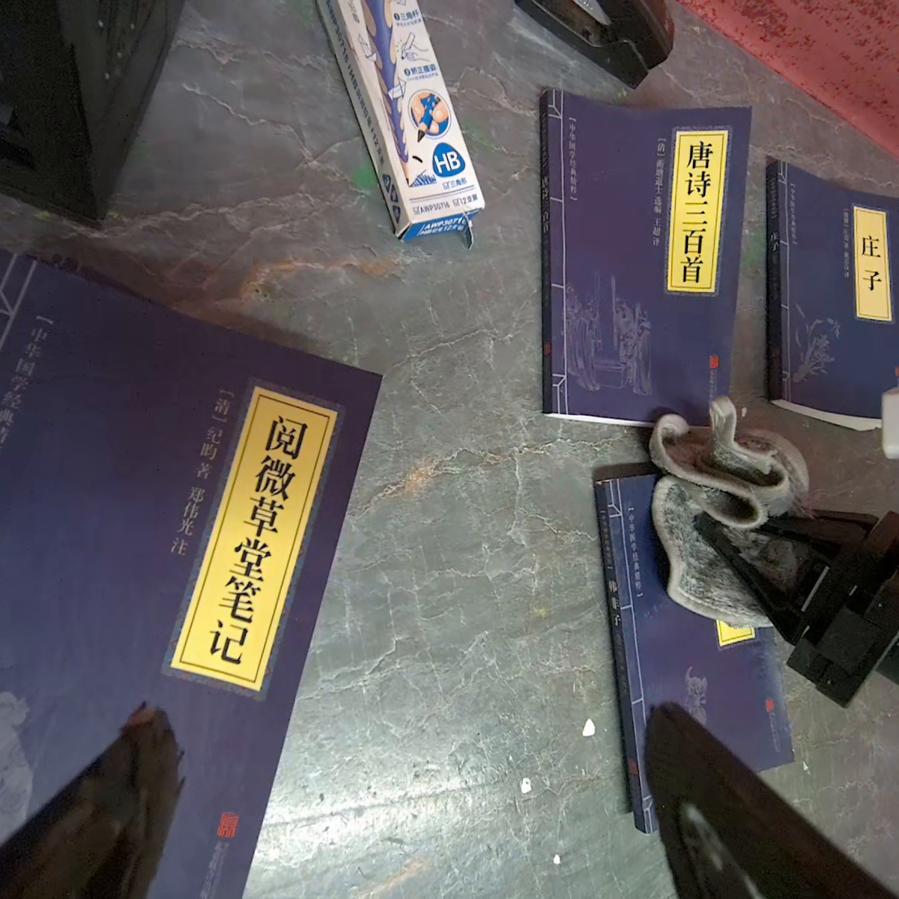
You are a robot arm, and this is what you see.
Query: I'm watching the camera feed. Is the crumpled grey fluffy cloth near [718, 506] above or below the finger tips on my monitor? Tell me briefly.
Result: The crumpled grey fluffy cloth near [718, 506] appears above the finger tips in the picture.
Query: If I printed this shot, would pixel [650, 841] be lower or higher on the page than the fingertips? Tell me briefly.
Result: Pixel [650, 841] is lower in the shot.
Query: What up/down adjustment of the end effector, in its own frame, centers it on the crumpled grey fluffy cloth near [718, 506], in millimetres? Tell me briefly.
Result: Go 74 millimetres down.
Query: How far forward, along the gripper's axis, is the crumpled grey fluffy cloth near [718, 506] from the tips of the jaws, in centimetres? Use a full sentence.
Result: Ignoring sideways offset, the crumpled grey fluffy cloth near [718, 506] is ahead of the fingertips along the approach axis by 18.5 centimetres.
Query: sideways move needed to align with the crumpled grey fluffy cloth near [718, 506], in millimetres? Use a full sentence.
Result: To be in line with the crumpled grey fluffy cloth near [718, 506], the fingertips should slide 178 millimetres right.
